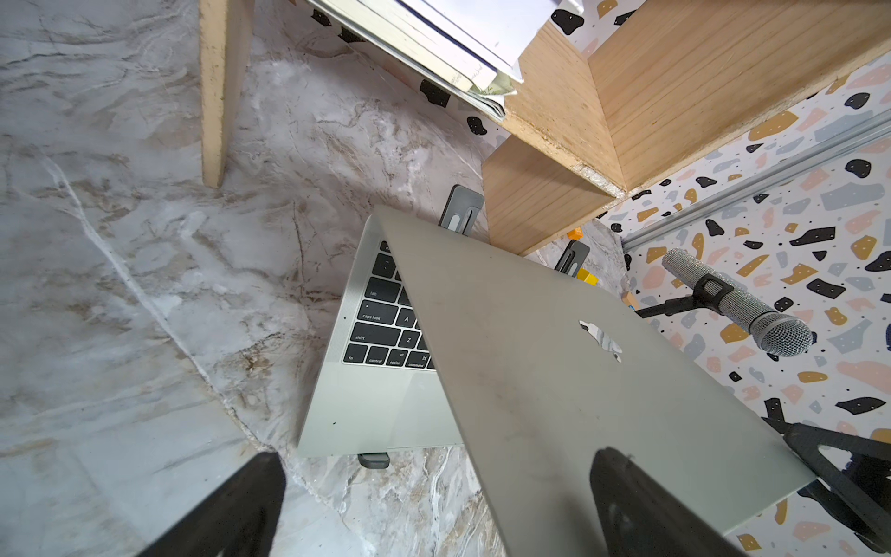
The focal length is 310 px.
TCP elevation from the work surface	0.241 m
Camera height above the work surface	0.330 m
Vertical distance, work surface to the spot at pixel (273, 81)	0.000 m
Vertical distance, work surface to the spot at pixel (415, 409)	0.043 m
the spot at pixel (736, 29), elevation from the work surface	0.330 m
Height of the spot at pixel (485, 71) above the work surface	0.241 m
